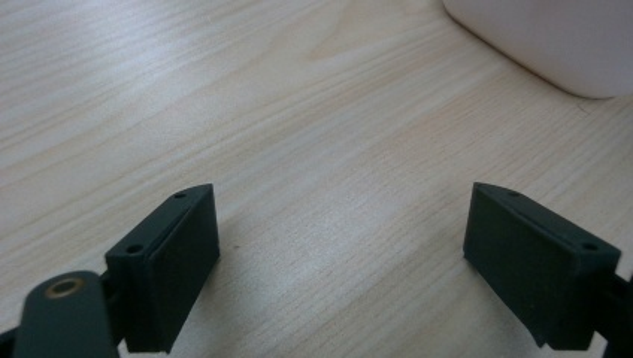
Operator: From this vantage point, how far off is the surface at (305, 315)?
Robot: About 9.5 centimeters from the camera.
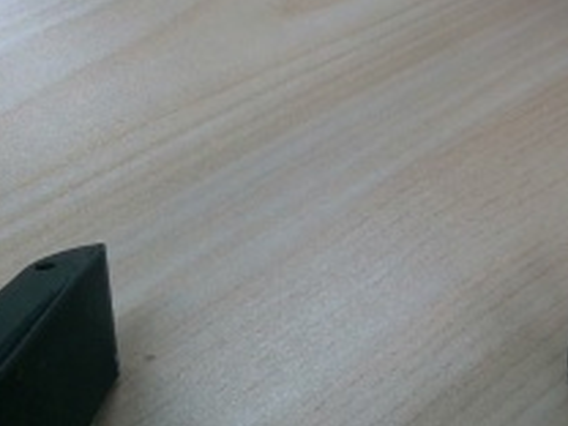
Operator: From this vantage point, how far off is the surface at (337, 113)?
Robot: About 13.3 centimeters from the camera.
